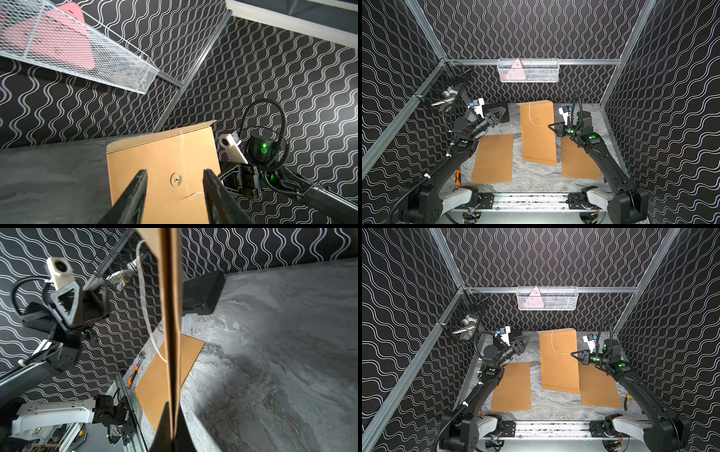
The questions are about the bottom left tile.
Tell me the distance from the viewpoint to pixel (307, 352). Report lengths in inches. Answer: 10.9
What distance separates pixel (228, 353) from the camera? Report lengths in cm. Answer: 39.6
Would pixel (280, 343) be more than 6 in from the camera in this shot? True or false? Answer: True.
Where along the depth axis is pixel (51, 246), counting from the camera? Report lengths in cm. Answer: 51.4
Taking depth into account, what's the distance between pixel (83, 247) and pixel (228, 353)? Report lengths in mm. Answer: 743
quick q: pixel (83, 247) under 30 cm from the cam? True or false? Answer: False.
